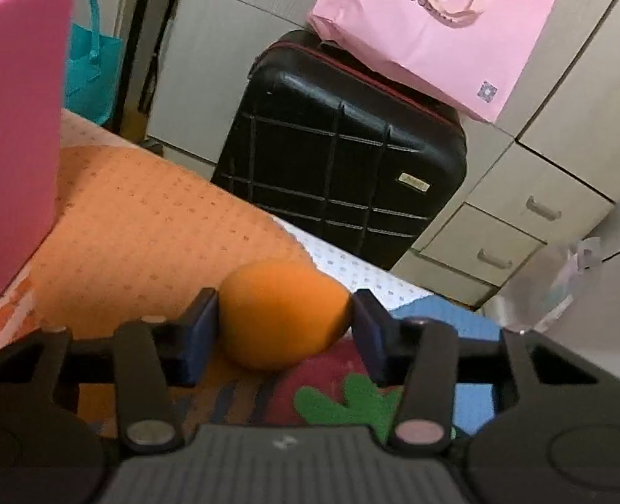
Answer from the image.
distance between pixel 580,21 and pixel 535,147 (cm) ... 28.1
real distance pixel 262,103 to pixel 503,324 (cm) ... 83.4
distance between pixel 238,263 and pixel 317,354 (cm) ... 6.4
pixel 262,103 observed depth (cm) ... 61.9
